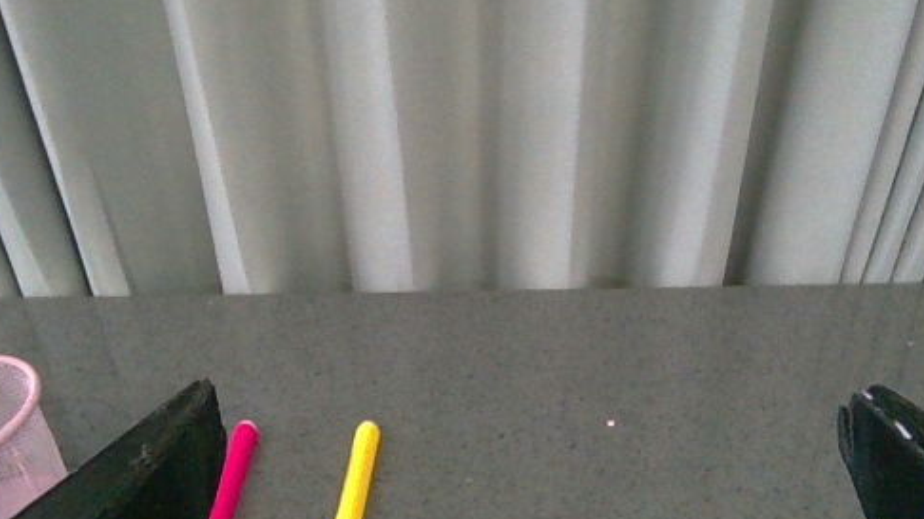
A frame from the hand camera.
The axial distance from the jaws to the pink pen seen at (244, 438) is 0.286 m.
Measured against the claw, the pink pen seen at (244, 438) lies left.
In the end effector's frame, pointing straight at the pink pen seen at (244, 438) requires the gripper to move down.
